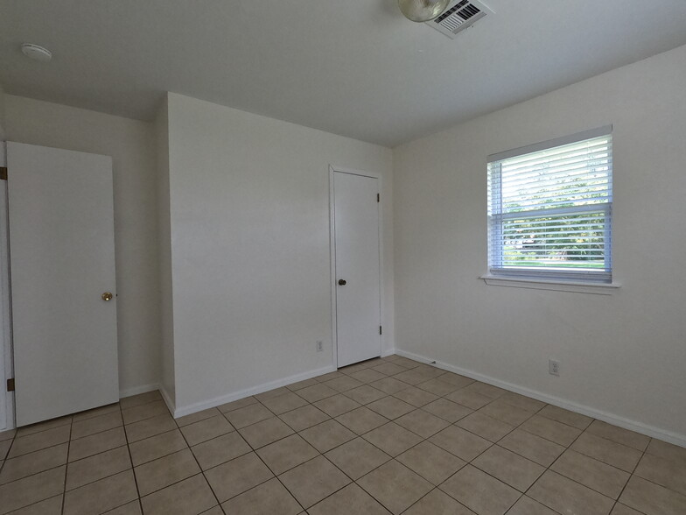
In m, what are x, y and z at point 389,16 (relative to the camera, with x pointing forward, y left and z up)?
(1.78, -0.26, 1.33)

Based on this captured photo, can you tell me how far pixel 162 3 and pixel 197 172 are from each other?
4.08 feet

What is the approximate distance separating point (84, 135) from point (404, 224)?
10.9ft

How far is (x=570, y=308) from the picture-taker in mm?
2604

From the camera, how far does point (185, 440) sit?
2.29 meters

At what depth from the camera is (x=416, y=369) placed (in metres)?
3.61

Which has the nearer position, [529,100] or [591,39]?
[591,39]

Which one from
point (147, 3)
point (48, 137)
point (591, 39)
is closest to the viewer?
point (147, 3)

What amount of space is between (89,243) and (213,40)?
1.97m

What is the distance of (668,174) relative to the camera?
7.08 ft

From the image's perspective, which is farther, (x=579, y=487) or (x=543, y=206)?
(x=543, y=206)

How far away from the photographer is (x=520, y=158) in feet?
9.58

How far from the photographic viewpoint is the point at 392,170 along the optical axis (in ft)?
13.6

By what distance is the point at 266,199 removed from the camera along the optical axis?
3.10 metres

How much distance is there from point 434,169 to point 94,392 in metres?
3.88

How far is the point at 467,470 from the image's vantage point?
1.94 metres

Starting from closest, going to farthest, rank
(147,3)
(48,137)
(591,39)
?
(147,3)
(591,39)
(48,137)

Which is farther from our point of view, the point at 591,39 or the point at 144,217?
the point at 144,217

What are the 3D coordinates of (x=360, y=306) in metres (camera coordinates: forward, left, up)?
(3.83, -0.20, -0.58)

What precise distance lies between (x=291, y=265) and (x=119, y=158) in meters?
1.87

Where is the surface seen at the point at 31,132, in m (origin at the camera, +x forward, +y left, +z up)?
(2.65, 2.55, 1.02)

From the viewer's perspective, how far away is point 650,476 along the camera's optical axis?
6.09ft

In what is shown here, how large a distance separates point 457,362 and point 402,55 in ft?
9.49
